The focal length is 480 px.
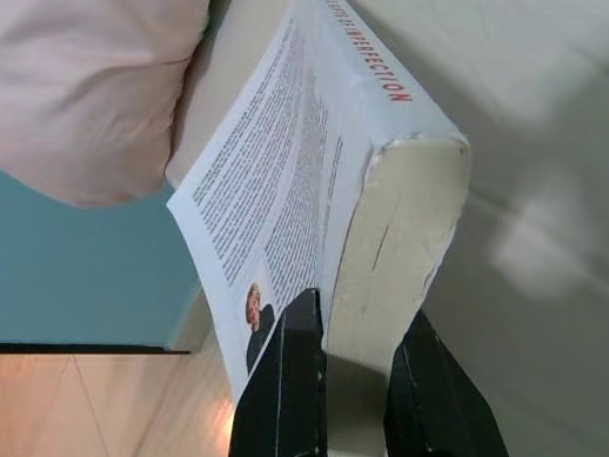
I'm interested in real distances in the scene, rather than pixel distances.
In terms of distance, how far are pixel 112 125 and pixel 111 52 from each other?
5.2 cm

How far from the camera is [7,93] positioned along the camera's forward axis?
27.9 centimetres

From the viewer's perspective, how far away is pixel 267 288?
0.17 meters

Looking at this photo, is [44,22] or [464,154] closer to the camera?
[464,154]

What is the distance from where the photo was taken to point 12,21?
24.2cm

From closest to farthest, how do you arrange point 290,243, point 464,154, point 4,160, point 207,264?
point 464,154
point 290,243
point 207,264
point 4,160

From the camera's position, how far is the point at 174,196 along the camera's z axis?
0.985 ft

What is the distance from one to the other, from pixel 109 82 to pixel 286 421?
0.930 ft

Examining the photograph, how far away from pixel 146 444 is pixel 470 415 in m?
1.12

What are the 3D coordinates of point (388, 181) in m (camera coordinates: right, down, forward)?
(0.011, -0.006, 0.062)

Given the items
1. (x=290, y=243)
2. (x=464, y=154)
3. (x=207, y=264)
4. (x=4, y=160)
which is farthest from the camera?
(x=4, y=160)

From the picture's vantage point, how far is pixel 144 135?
13.53 inches

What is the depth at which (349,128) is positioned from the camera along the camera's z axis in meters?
0.08

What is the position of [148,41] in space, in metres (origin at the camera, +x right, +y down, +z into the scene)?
(-0.095, -0.115, 0.296)

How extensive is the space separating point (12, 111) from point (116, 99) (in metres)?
0.06

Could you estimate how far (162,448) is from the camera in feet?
3.24

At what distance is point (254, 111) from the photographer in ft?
0.80

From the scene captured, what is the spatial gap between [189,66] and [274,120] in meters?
0.18

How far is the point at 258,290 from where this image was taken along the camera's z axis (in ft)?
0.58

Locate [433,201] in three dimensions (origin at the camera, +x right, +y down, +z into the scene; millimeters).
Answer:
(17, -4, 63)

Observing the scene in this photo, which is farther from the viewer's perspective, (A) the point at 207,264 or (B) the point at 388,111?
(A) the point at 207,264

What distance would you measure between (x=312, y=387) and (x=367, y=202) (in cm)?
2.7

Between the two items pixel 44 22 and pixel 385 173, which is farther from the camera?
pixel 44 22
